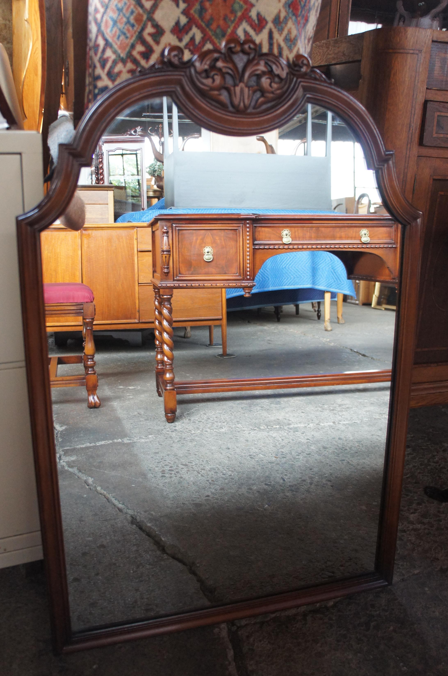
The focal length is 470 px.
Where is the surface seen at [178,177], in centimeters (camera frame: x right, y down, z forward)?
(-9, -30, 89)

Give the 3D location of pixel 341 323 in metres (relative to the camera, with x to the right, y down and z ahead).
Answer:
(0.70, -0.09, 2.84)

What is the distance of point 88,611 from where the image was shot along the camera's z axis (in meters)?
0.66

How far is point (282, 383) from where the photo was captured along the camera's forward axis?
1579mm

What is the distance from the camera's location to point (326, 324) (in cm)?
272

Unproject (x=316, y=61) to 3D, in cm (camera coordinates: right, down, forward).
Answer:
(27, -80, 137)

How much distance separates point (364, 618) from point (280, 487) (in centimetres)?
36

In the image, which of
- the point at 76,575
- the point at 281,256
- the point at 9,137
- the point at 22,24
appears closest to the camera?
the point at 9,137

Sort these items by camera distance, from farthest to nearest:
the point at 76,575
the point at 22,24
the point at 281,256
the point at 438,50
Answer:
the point at 281,256 → the point at 438,50 → the point at 22,24 → the point at 76,575

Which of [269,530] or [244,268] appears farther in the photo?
[244,268]

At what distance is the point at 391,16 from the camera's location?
1.86m

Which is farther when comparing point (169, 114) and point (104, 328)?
point (104, 328)

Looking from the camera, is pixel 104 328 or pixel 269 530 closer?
pixel 269 530

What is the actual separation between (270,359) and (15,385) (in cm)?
161

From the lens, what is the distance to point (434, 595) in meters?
0.70

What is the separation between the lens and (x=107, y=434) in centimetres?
129

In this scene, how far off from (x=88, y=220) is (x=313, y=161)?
154 centimetres

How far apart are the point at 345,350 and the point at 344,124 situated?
5.60 feet

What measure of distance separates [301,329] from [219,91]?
7.80 feet

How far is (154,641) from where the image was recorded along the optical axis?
2.02 feet

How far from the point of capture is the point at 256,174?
96 cm

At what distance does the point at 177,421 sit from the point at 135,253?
1.08 metres

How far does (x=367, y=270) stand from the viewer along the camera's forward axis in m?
1.47
